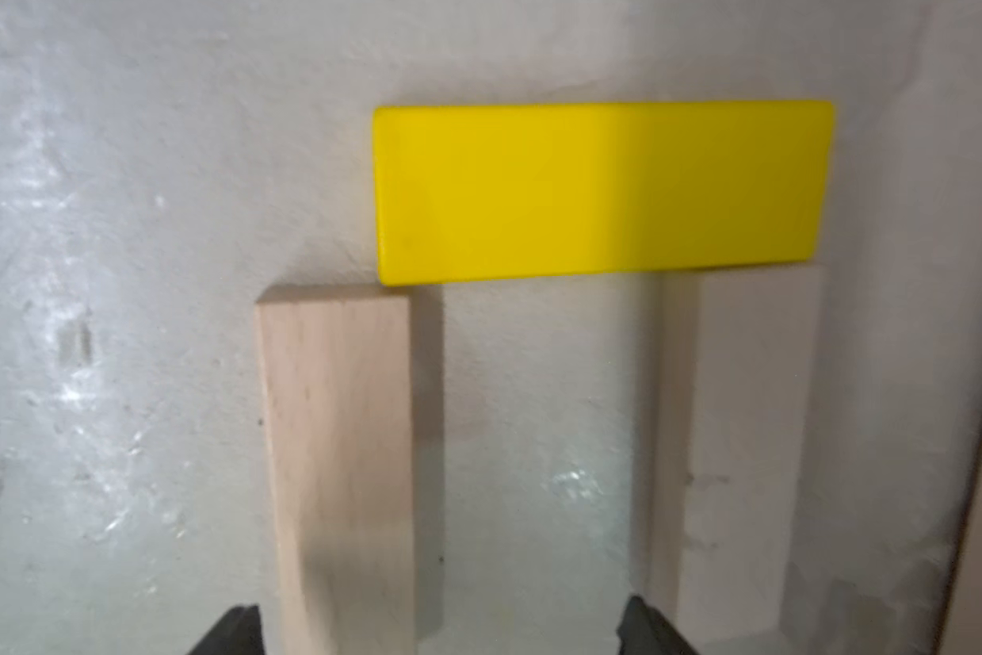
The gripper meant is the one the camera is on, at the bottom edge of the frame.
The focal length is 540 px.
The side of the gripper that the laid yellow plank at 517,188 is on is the right.
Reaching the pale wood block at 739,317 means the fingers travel 0.062 m right, 0.042 m up and 0.043 m forward.
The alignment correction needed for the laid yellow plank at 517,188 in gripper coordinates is 0.013 m right and 0.068 m up.
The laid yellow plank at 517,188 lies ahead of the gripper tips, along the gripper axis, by 0.039 m.
